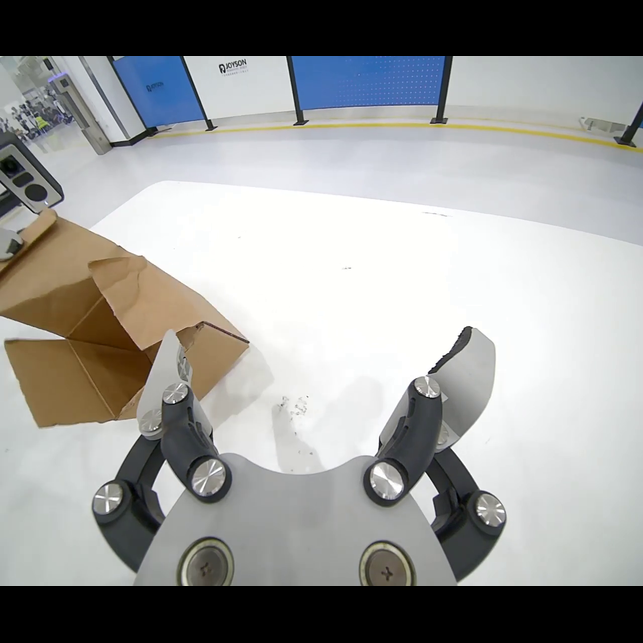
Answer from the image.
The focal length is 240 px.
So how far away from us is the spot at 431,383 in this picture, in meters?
Approx. 0.07 m.
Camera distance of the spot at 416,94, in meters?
Approx. 1.84 m.
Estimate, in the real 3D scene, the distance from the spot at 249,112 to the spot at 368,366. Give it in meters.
Approx. 3.58 m.
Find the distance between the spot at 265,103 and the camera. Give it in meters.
Approx. 2.55 m.
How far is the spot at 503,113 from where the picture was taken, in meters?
Approx. 1.64 m.
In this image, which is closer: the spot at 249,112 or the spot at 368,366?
The spot at 368,366.
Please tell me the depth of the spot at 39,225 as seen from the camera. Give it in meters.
Approx. 0.16 m.
